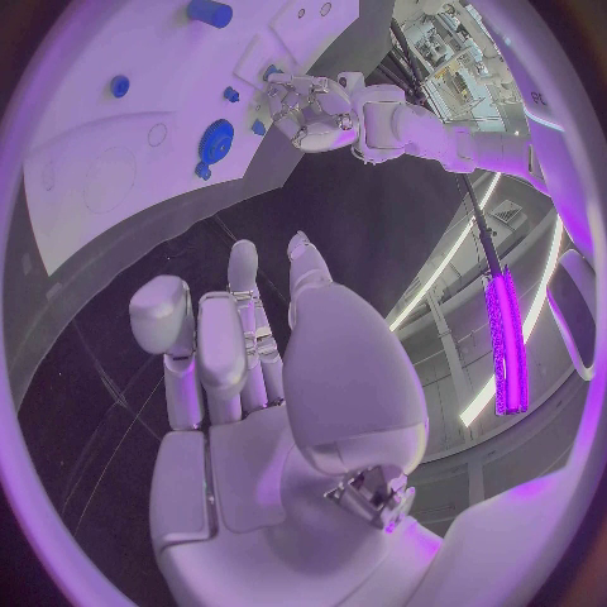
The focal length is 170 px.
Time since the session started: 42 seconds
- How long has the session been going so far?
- The session has been going for 42 seconds.
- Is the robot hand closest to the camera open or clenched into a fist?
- The closest hand is open, with its fingers extended.
- Find the distance between the disc at x=215, y=138 and the camera. No need to be exact.
- 18 cm
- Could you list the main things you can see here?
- Two robot hands, a robot arm, a pale table, small blue parts, a dark floor, bright strip lights
- Quick one: how much further out is pixel x=386, y=300 than pixel x=338, y=218? No need to be exact.
- 26 cm
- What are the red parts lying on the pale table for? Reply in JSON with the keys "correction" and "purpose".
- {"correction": "The parts on the table are blue, not red.", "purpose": "Not clear from the photo, though one of them looks like a gear."}
